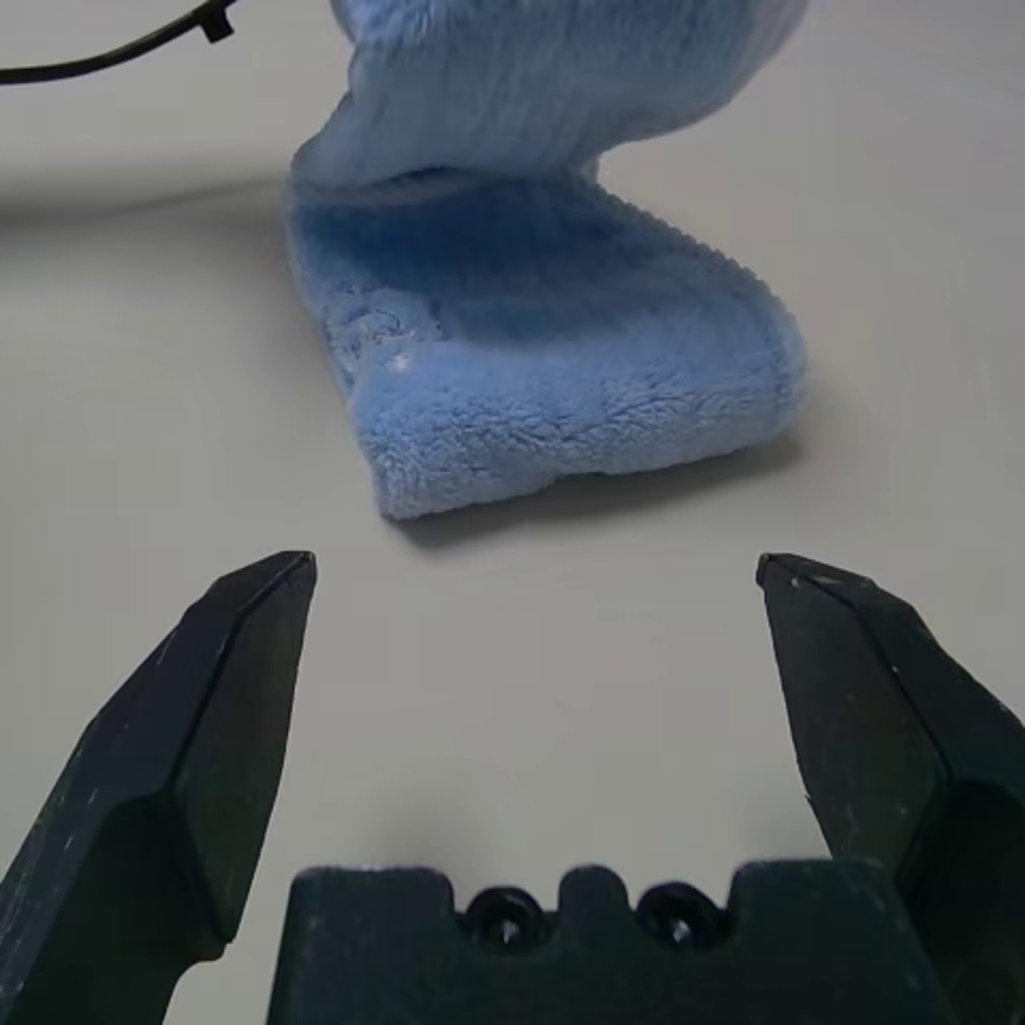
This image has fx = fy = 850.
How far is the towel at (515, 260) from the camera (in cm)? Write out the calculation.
Real size ≈ 12.6 cm
Endpoints: (293, 260), (733, 260)
Size in the image = 733 − 293 = 440 px
Depth = focal length × real size / size in the image = 850 × 12.6 / 440 = 24.3 cm
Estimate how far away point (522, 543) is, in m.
0.207
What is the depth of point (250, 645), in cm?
9.8
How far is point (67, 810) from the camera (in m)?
0.073
